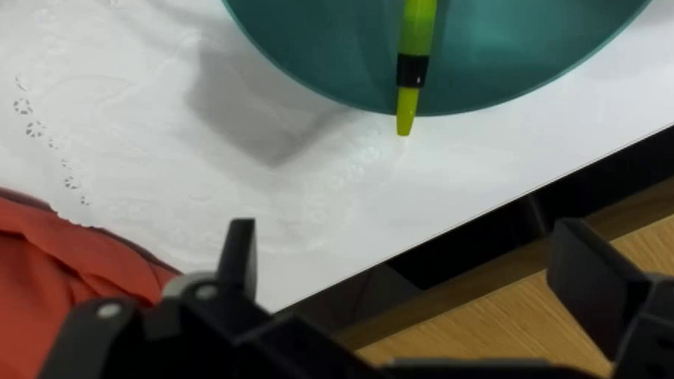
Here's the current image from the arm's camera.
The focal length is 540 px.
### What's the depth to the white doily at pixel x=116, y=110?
12 inches.

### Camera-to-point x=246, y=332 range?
4 inches.

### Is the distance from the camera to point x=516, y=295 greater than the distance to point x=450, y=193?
Yes.

